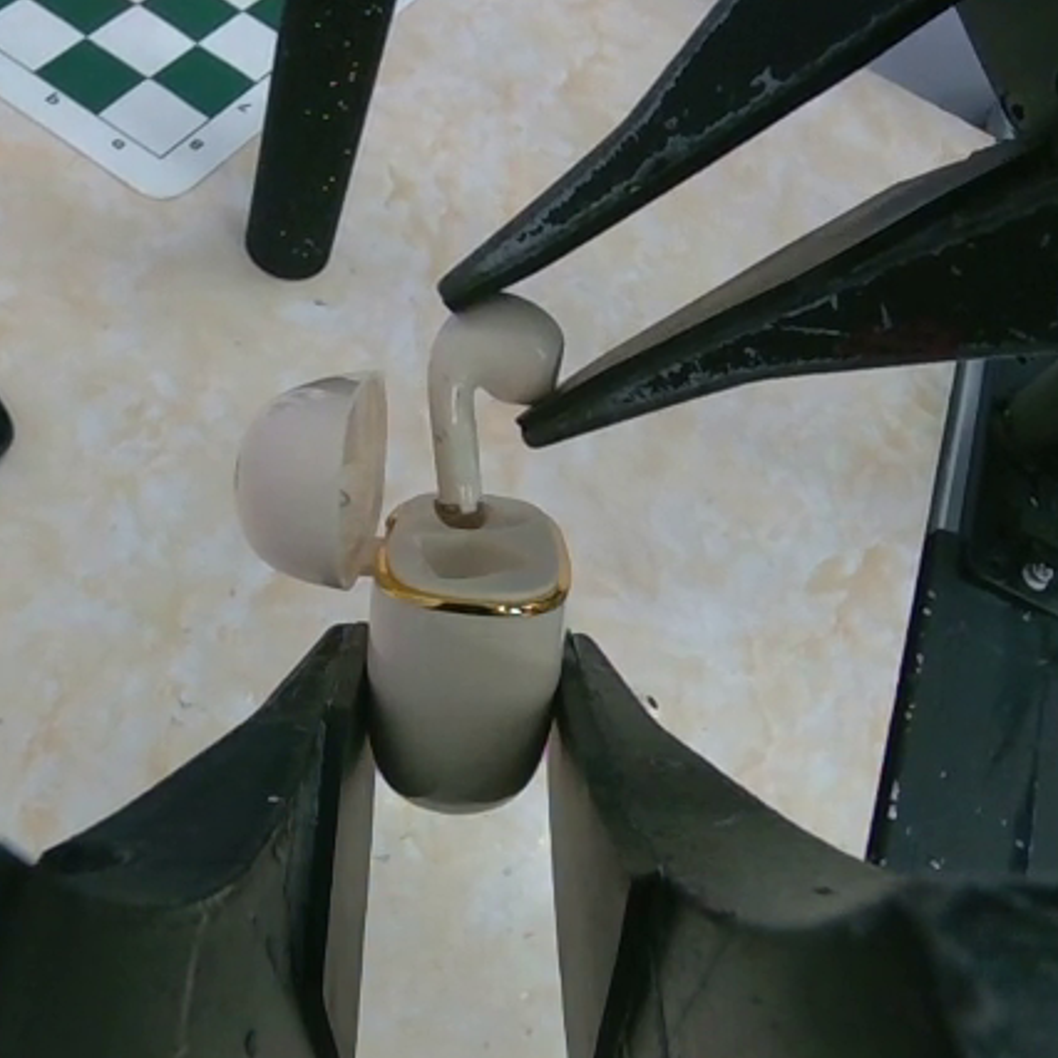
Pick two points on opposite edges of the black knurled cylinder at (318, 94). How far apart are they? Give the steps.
Real span ≈ 3.7 cm
Opposite edges: (272, 85), (369, 105)
Span in the image = √((369 − 272)² + (105 − 85)²) = 99 px
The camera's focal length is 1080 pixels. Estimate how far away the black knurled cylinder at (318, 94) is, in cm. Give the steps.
Distance from the camera = focal length × real span ÷ span in the image = 1080 × 3.7 ÷ 99 = 40.4 cm
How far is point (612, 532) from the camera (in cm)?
46.7
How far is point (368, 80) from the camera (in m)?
0.402
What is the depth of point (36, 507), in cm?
40.1
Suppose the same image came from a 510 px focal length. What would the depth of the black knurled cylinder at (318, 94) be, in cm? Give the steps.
Distance from the camera = focal length × real span ÷ span in the image = 510 × 3.7 ÷ 99 = 19.1 cm
